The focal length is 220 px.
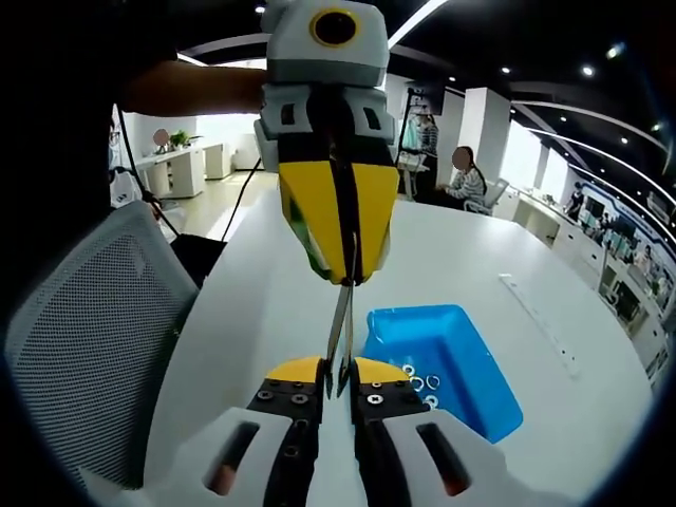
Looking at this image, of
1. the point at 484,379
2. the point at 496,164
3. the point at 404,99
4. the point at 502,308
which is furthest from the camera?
the point at 496,164

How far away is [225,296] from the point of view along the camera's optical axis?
27.8 centimetres

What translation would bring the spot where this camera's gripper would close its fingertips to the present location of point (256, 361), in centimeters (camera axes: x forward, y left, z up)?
(8.0, 9.1, -4.7)

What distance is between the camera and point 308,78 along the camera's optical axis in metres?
0.106

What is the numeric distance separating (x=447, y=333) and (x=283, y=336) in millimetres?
199

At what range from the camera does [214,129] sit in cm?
336.2

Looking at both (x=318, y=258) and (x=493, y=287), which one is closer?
(x=318, y=258)

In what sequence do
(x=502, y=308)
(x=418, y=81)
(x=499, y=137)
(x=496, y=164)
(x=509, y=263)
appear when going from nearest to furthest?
1. (x=502, y=308)
2. (x=509, y=263)
3. (x=418, y=81)
4. (x=499, y=137)
5. (x=496, y=164)

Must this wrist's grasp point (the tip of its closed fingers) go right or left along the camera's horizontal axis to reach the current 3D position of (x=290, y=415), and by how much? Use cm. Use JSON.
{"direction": "left", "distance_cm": 2.0}

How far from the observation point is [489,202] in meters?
1.889

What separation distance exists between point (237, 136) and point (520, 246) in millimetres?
4611

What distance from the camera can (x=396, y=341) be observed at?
0.797 feet

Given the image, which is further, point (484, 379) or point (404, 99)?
point (404, 99)

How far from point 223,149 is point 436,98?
11.328 ft

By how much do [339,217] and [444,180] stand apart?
15.017 feet

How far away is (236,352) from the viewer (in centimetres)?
21.0

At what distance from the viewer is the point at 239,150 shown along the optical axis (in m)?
3.740

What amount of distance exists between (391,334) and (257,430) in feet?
0.685

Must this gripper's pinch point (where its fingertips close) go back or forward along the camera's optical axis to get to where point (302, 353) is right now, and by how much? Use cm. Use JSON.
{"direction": "forward", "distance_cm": 9.9}

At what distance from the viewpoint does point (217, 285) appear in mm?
292

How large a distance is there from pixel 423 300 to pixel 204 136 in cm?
466.4

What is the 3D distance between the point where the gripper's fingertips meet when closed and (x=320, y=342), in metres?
0.122

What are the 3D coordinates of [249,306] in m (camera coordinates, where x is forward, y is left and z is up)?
(0.271, 0.117, -0.063)

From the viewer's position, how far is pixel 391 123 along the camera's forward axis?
10.8 centimetres

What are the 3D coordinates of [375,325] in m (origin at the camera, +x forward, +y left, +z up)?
(0.203, -0.034, -0.064)

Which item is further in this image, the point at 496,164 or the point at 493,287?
the point at 496,164

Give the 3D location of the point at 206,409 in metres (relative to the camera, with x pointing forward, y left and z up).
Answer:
(0.145, 0.124, -0.141)
